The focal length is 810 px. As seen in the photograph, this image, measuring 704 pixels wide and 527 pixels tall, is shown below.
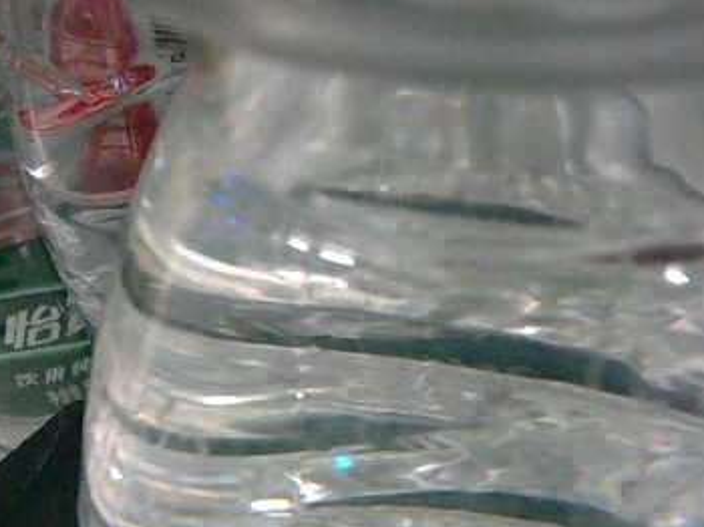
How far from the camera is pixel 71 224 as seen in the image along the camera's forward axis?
0.425 ft

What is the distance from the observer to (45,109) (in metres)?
0.12

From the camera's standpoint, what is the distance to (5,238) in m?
0.16

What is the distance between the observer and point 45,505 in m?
0.08

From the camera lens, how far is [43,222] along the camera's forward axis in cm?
13.6

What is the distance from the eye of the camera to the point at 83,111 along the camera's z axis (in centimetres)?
12.2

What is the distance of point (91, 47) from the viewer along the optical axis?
11.7 cm

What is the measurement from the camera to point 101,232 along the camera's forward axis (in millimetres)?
132

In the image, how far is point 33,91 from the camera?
121 millimetres
